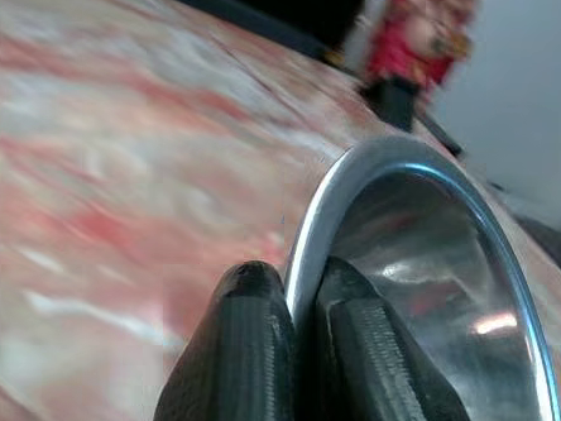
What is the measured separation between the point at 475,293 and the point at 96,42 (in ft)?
1.472

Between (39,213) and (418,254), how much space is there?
20.0cm

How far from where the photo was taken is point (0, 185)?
0.268m

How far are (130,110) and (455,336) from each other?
324 mm

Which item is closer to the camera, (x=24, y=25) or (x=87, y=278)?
(x=87, y=278)

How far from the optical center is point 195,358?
0.066m

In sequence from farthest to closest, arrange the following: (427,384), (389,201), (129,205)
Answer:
(129,205), (389,201), (427,384)

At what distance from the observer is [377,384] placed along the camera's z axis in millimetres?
62

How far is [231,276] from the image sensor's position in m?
0.085

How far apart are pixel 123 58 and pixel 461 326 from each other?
43.0 cm

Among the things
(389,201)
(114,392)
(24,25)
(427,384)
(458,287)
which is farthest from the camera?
(24,25)

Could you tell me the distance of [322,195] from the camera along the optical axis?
0.100 meters

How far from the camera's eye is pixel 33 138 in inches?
12.55

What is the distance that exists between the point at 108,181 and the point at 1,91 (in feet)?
0.355

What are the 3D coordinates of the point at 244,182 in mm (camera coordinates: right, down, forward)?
(-29, -22, 402)

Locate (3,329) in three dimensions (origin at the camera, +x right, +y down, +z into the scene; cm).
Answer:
(-11.4, 4.9, 20.0)

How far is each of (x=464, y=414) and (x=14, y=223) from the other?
246 mm

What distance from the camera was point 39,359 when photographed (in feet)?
0.645

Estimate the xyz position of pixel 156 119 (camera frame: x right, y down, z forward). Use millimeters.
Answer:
(-103, -75, 421)

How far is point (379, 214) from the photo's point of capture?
150 mm

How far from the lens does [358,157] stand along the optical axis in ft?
0.381

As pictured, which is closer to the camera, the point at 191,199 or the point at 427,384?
the point at 427,384
